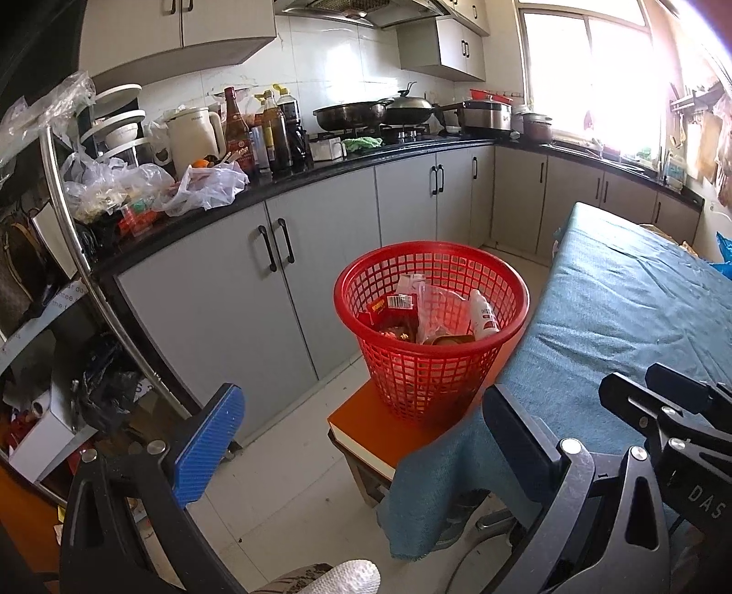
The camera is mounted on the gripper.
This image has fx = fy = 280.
Compare the spot at (x=447, y=435) with the spot at (x=242, y=316): which one is closer to the camera?

the spot at (x=447, y=435)

Answer this for the image: the spot at (x=551, y=380) closer to the camera than the spot at (x=221, y=486)? (Y/N)

Y

Is the spot at (x=303, y=222) more than 100 centimetres from where the picture was taken? (Y/N)

N

Does the spot at (x=285, y=111) appear deeper in the image than the spot at (x=340, y=424)? (Y/N)

Y

What is the Euclidean distance between the spot at (x=551, y=380) and the spot at (x=221, y=486)? I need it in cm.

approximately 104.1 centimetres

